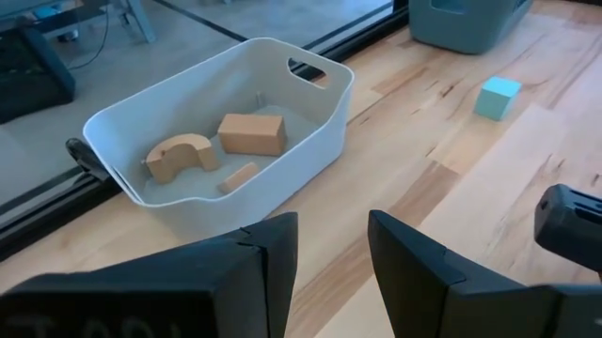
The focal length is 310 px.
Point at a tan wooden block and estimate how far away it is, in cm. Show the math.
Location: (251, 134)
Endpoints: (251, 154), (253, 115)
Size in pixels = √((253 − 251)² + (154 − 115)²) = 39 px
Actual size ≈ 3.9 cm
Depth = focal length × actual size / size in pixels = 310 × 3.9 / 39 = 31.0 cm
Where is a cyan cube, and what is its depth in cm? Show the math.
Location: (500, 89)
Endpoints: (489, 117), (504, 79)
Size in pixels = √((504 − 489)² + (117 − 79)²) = 41 px
Actual size ≈ 4.2 cm
Depth = focal length × actual size / size in pixels = 310 × 4.2 / 41 = 31.8 cm
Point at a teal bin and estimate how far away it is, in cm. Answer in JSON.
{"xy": [463, 26], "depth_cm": 38.9}
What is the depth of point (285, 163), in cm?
23.7
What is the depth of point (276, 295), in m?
0.070
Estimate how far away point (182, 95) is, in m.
0.295
